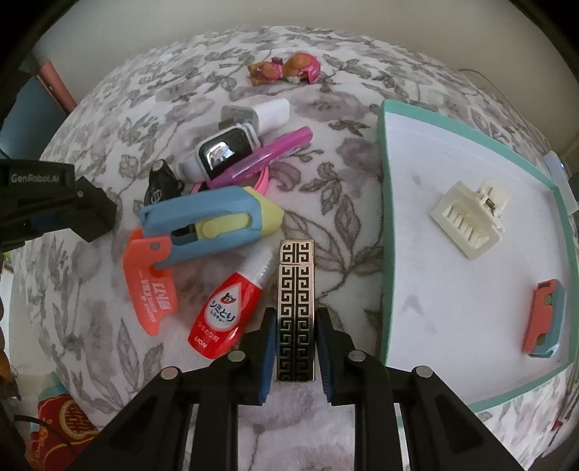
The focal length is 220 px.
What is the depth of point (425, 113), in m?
0.142
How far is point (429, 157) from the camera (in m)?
0.156
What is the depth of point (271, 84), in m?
0.197
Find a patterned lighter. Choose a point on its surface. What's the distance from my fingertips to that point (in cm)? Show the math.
Where the fingertips would meet: pixel (295, 316), depth ≈ 12.9 cm
Patterned lighter: pixel (296, 342), depth ≈ 10.7 cm
Forward = object depth - fingertip depth = 10.7 - 12.9 = -2.2 cm
Right of the fingertips ≈ 0.1 cm
Down from the fingertips ≈ 0.8 cm
Total distance = √(forward² + right² + down²) = √((-2.2)² + 0.1² + 0.8²) = 2.3 cm
